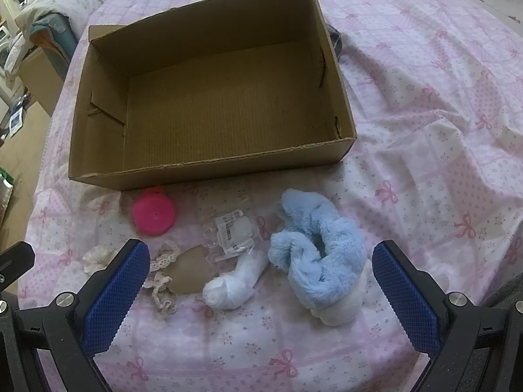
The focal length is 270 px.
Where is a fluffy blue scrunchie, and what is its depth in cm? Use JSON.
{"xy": [315, 257], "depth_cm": 18.5}
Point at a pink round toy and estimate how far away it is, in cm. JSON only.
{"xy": [154, 211], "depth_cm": 25.2}
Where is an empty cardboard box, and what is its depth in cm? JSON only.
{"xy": [212, 99], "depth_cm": 33.2}
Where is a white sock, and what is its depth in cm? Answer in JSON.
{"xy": [233, 283], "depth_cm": 20.6}
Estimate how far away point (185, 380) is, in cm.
16.6
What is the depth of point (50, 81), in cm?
73.1
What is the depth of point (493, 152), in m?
0.224
